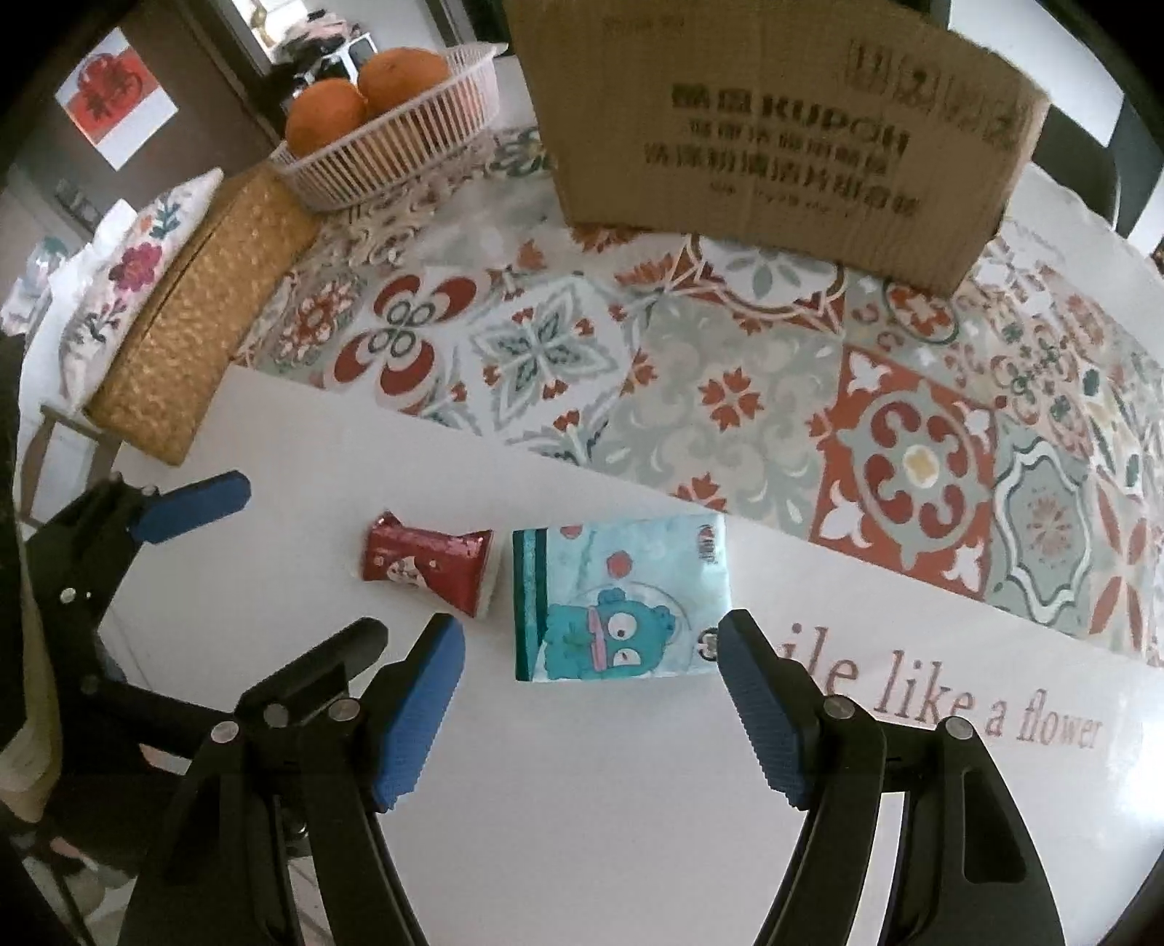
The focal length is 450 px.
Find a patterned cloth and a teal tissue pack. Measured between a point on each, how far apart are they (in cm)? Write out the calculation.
Patterned cloth: at (972, 444), depth ~ 15.4 cm
Teal tissue pack: at (608, 599), depth ~ 13.9 cm
Offset across the image ~ 18.5 cm
Depth offset = 15.4 - 13.9 = 1.5 cm
Distance = sqrt(offset across the image**2 + depth offset**2) = sqrt(18.5**2 + 1.5**2) = 18.6 cm
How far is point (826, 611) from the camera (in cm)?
15.0
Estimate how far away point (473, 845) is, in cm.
14.3
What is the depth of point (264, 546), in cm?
20.6
